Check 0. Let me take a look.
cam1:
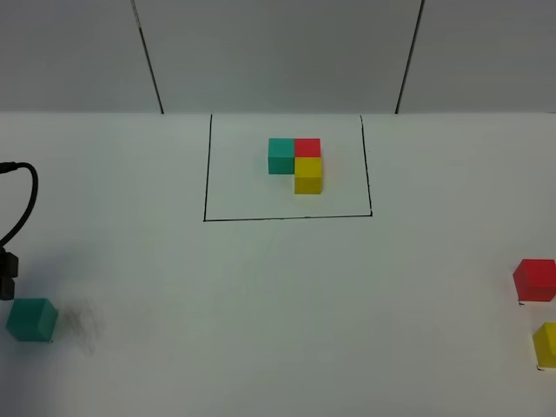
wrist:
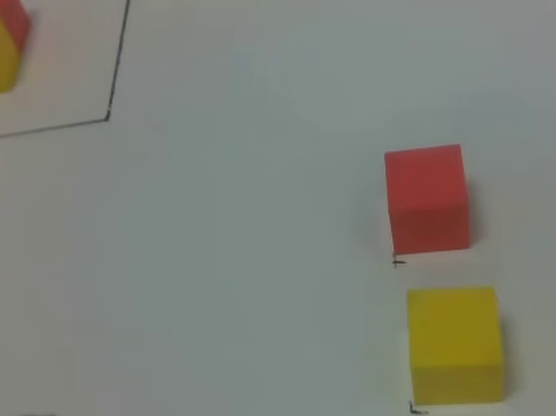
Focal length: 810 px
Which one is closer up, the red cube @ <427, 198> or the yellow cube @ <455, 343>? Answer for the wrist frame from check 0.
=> The yellow cube.
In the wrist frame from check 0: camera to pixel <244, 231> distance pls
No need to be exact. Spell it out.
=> Forty-seven centimetres.
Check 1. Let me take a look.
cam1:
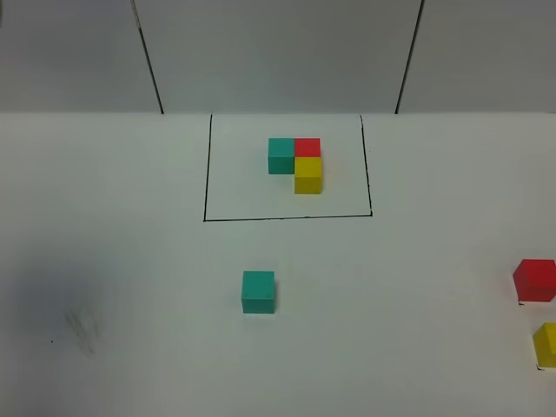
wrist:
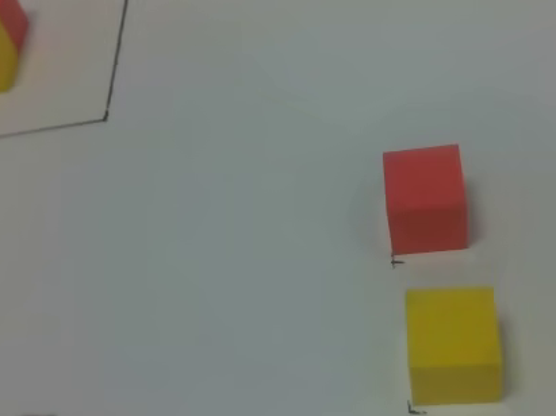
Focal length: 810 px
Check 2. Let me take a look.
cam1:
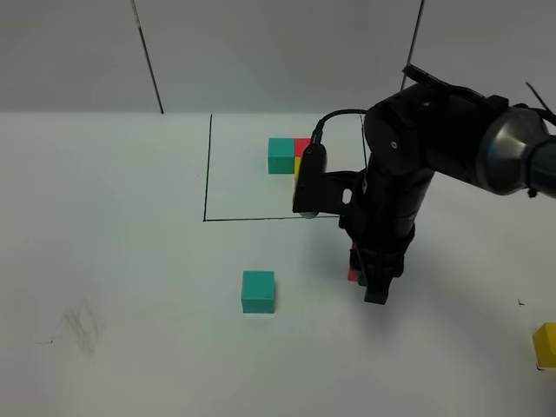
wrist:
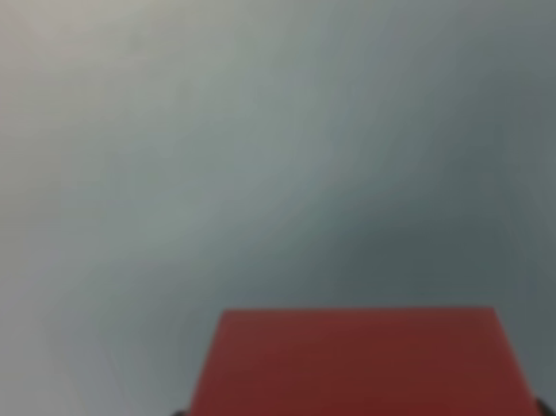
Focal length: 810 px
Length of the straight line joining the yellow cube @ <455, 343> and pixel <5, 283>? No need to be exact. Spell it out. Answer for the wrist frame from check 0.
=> Twenty-six centimetres.
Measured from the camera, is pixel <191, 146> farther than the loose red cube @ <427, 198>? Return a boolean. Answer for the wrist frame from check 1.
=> True
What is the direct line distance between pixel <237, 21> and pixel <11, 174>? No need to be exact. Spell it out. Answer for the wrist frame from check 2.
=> Six centimetres.
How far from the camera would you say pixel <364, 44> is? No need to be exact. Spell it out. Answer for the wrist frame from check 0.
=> Fifty-five centimetres.
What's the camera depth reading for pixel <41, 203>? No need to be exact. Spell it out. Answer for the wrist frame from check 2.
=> Twenty centimetres.
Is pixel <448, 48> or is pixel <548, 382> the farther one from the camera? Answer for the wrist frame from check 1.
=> Pixel <448, 48>.
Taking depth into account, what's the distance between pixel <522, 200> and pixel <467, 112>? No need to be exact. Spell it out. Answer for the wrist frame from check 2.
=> Three centimetres.
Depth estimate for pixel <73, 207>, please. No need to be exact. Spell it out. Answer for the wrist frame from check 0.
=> Fifty-one centimetres.
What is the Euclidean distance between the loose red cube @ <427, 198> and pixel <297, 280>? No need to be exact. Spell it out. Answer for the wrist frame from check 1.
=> Eight centimetres.
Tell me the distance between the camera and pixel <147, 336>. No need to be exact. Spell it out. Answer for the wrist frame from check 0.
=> Forty-three centimetres.
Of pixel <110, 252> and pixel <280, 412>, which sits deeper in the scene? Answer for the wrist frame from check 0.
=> Pixel <110, 252>.
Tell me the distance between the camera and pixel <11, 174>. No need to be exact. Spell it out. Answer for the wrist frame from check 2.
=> Nineteen centimetres.
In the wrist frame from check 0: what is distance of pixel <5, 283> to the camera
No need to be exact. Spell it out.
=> Forty-eight centimetres.
